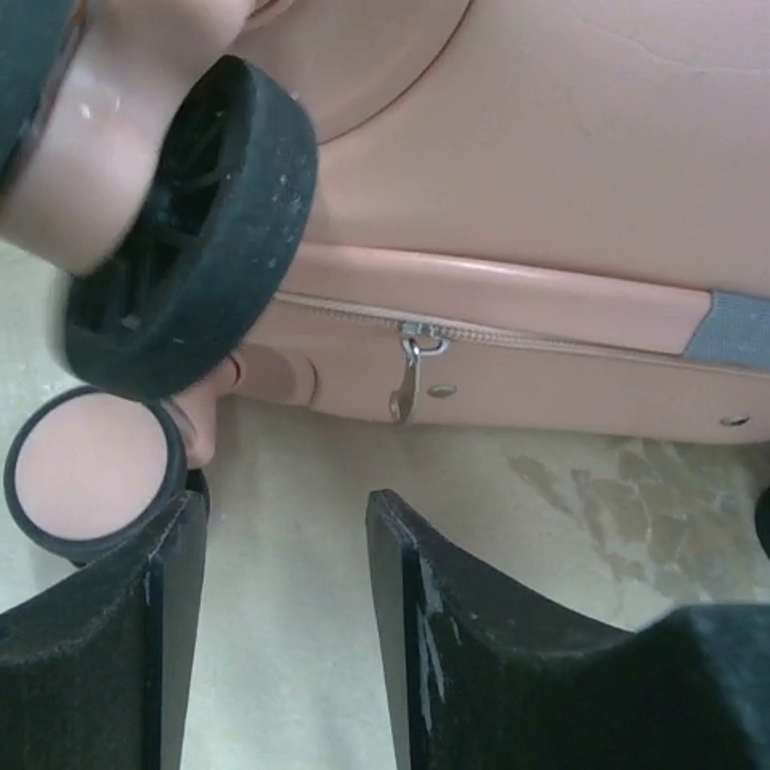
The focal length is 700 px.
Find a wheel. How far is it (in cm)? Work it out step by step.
Location: (166, 305)
Edges: (109, 391), (290, 98)
Size in pixels = √((290 − 109)² + (391 − 98)²) = 344 px
Actual size ≈ 4.9 cm
Distance from the camera = focal length × actual size / size in pixels = 700 × 4.9 / 344 = 10.0 cm
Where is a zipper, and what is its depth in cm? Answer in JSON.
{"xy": [430, 332], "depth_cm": 16.8}
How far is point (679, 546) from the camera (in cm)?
29.1
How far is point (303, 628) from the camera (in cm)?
24.7
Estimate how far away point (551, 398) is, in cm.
23.9
